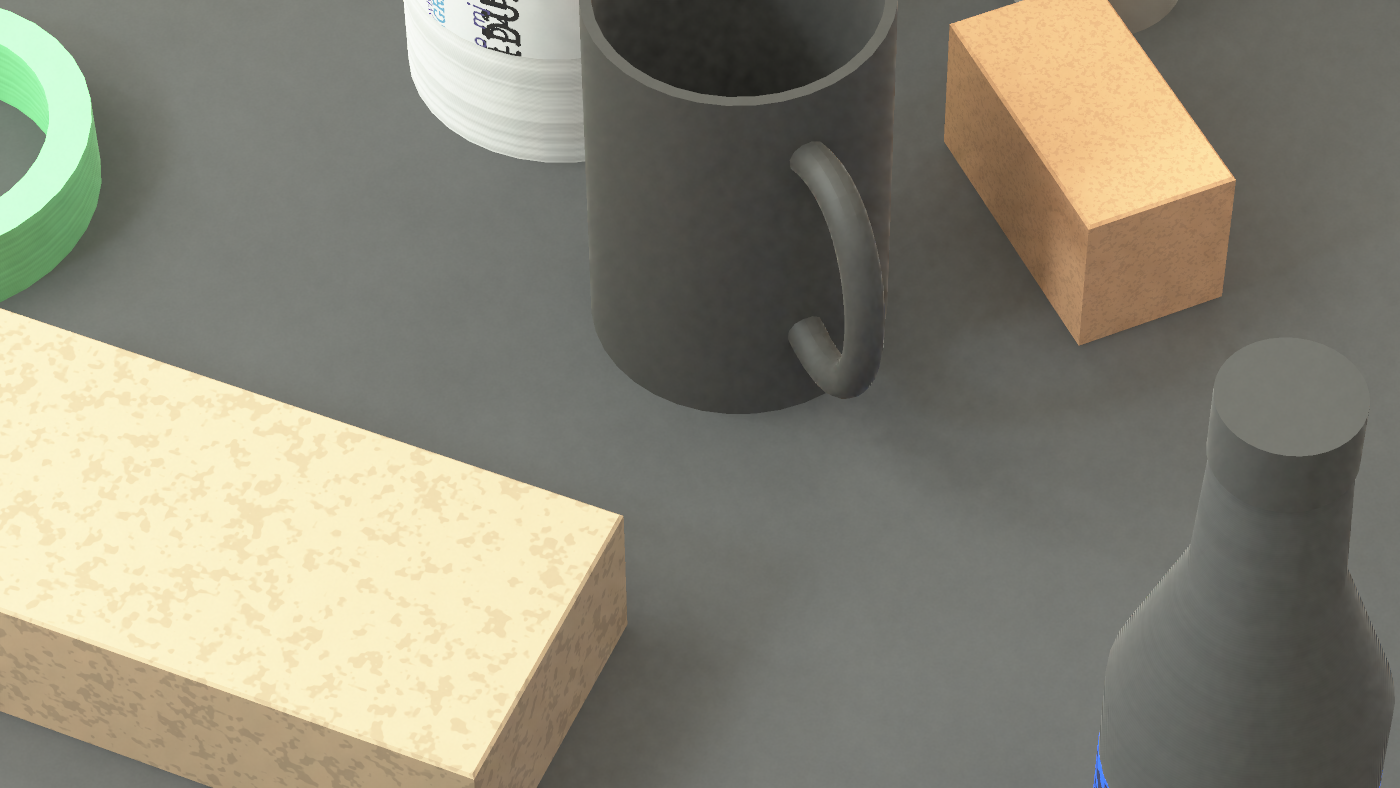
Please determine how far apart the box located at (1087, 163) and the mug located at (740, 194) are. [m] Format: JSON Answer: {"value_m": 0.107}
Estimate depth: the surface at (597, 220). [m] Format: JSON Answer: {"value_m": 1.131}
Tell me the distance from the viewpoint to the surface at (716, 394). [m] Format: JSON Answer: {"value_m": 1.147}
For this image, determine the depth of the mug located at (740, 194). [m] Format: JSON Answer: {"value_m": 1.089}
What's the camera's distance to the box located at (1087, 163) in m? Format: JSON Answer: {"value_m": 1.145}
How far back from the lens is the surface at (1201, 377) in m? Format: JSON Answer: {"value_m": 1.159}
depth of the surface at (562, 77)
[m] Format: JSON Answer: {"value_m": 1.186}
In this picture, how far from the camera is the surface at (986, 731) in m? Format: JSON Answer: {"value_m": 1.086}
